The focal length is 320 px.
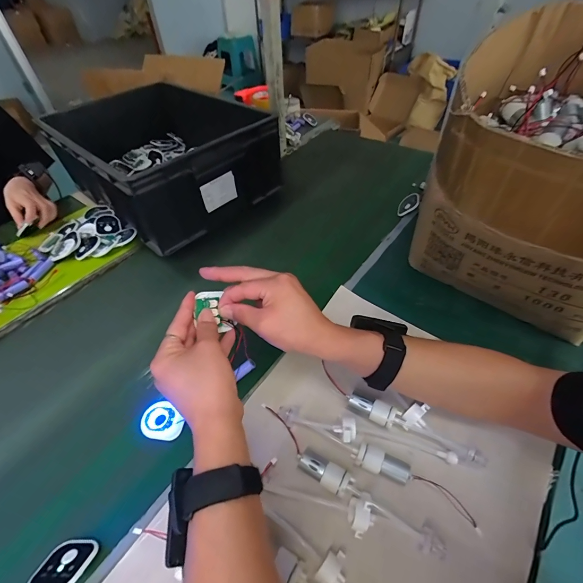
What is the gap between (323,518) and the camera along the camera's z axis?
0.336 meters

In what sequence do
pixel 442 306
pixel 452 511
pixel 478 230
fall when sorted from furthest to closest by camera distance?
1. pixel 442 306
2. pixel 478 230
3. pixel 452 511

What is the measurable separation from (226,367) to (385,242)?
17.93 inches

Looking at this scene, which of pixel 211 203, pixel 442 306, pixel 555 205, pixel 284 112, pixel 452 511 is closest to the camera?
pixel 555 205

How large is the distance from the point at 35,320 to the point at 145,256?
21.5 centimetres

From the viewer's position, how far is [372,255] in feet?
2.024

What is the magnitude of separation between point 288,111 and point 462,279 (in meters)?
0.873

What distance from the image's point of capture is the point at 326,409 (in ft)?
1.394

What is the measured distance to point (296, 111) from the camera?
1.080 meters

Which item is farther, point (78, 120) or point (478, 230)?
point (78, 120)

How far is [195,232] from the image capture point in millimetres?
662

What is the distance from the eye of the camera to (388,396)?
0.421 metres

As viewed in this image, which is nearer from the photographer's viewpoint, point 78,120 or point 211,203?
point 211,203

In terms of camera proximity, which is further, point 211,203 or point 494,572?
point 211,203

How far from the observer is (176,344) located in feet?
1.035

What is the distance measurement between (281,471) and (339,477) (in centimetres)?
7.1

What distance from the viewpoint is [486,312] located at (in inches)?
19.80

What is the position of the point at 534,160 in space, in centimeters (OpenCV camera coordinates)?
(21.7, -11.7, 28.2)

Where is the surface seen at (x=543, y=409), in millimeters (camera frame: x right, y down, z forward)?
(262, 123, 328)

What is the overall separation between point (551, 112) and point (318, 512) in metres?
0.595

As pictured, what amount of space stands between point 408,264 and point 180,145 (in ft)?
2.586

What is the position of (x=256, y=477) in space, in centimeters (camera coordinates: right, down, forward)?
(-3.0, 16.0, 27.2)

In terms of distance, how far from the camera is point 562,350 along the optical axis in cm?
46.4
